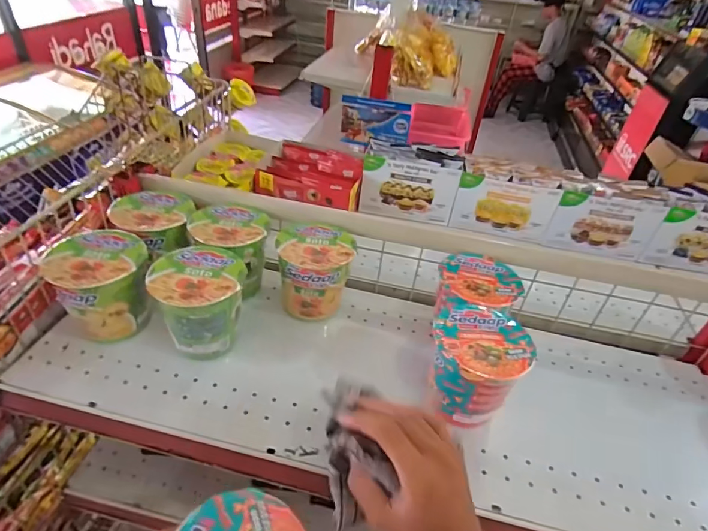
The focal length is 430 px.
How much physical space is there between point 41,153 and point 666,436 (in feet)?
7.26

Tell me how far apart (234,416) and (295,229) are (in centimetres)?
25.5

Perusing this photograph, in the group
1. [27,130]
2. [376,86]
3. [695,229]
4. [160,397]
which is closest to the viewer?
[160,397]

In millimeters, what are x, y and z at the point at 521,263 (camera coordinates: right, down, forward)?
(244, -3, 620)

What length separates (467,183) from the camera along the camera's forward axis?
30.81 inches

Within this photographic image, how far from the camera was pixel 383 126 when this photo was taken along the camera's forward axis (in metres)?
1.64

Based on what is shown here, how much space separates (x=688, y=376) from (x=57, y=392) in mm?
826

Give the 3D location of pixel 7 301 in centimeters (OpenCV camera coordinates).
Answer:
(-40.9, 4.3, 50.4)

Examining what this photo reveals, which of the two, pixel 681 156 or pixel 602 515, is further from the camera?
pixel 681 156

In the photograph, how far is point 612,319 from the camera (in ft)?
2.28

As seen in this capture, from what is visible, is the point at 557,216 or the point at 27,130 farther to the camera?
the point at 27,130

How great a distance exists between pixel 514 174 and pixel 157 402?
0.67 metres

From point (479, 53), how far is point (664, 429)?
215.0 centimetres

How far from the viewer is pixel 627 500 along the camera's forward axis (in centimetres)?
45.2

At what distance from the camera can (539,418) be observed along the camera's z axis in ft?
1.70

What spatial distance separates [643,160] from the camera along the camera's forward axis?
2.29 meters

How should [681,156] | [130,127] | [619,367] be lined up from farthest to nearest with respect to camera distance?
[681,156]
[130,127]
[619,367]

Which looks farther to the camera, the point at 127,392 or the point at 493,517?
the point at 127,392

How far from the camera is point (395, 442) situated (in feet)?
1.09

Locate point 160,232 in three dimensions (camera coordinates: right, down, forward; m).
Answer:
(-0.260, -0.045, 0.575)

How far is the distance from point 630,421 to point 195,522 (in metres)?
0.51

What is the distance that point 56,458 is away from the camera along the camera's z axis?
74.8 centimetres

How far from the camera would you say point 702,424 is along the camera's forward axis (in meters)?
0.54
